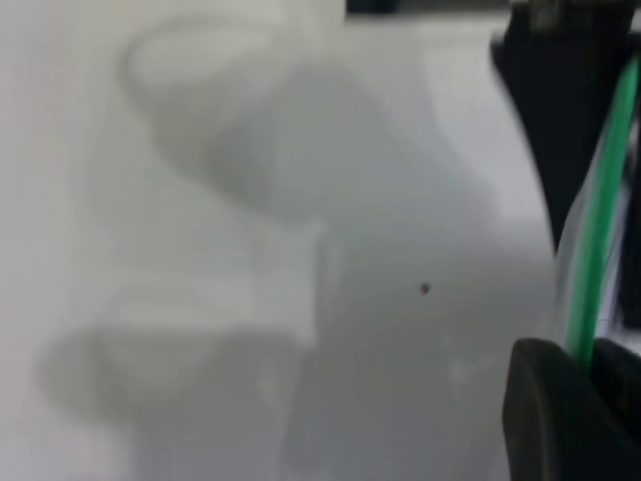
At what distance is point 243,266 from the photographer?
9.35 inches

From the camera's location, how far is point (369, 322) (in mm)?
247

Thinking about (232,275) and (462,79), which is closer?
(232,275)

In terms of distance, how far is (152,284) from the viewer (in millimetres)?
231

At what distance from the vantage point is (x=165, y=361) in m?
0.227

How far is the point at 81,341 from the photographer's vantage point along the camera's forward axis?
0.223m

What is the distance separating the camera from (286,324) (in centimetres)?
23.9

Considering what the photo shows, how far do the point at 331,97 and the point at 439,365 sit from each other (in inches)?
4.74

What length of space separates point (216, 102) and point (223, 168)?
28 mm

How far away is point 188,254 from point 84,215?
40 millimetres

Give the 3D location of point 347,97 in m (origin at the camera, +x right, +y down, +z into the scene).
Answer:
(0.008, -0.064, 0.261)

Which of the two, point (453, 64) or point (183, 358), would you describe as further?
point (453, 64)

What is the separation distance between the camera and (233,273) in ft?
0.775

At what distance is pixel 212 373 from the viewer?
230mm

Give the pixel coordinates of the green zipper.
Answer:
(598, 216)

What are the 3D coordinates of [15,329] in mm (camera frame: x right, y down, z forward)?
(-110, 29, 220)

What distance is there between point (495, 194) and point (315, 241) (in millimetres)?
83
